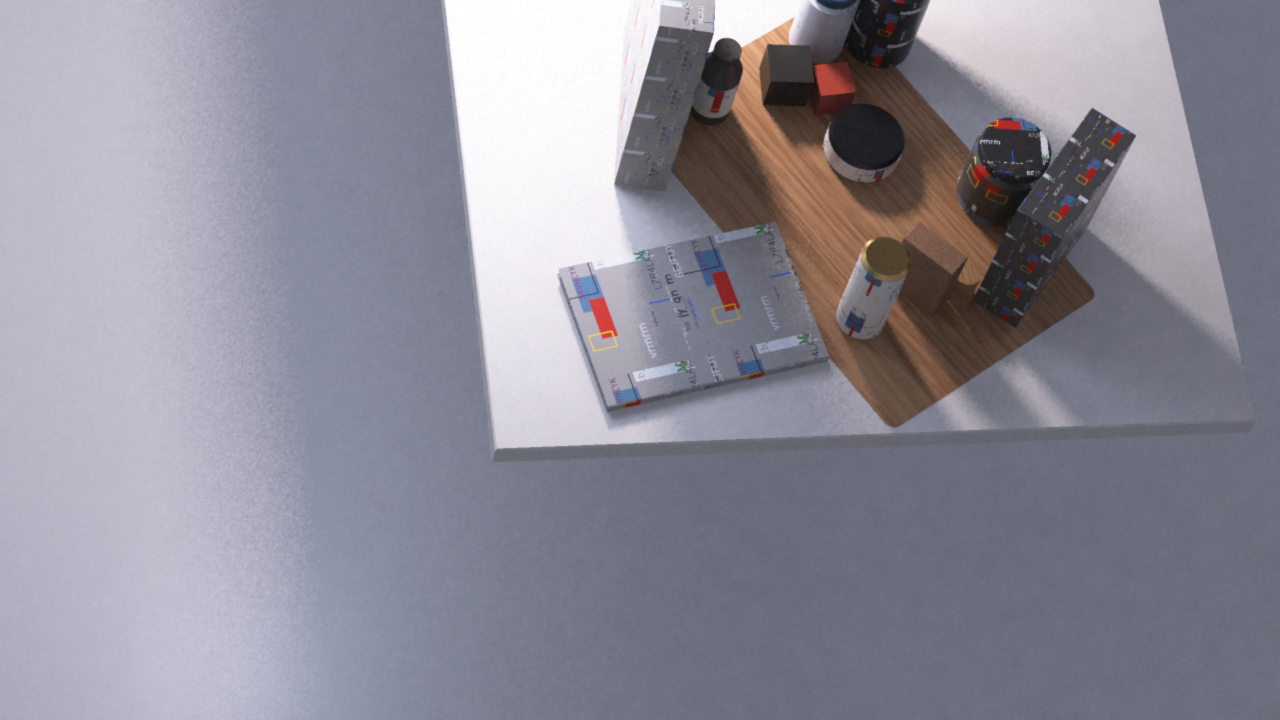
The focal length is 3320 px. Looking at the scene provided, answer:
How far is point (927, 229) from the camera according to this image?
11.444 ft

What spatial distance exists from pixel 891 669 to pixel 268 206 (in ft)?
3.336

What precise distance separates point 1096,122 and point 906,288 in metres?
0.268

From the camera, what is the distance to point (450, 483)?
4.215 meters

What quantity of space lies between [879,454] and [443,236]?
643 millimetres

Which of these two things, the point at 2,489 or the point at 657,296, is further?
the point at 2,489

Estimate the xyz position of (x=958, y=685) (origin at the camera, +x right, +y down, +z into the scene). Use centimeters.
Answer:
(40.2, 41.1, 419.0)

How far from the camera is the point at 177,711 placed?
157.97 inches

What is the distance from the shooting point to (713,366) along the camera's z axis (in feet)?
11.367

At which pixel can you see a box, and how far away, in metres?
[1053,217], 3.401 metres

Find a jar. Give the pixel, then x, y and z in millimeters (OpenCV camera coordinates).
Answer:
[1002,170], at (386, -202, 3529)

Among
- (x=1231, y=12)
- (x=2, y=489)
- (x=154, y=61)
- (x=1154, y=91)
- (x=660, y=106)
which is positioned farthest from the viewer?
(x=1231, y=12)

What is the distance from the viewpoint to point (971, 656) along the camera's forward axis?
421.2cm

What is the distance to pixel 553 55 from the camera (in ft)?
11.919

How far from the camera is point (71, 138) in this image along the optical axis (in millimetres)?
4369

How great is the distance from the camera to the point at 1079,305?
141.09 inches

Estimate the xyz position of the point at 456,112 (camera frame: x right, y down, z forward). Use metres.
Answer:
(-0.198, -0.268, 3.588)

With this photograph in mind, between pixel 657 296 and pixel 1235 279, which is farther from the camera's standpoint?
pixel 1235 279

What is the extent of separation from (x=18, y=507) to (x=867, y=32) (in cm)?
124.6
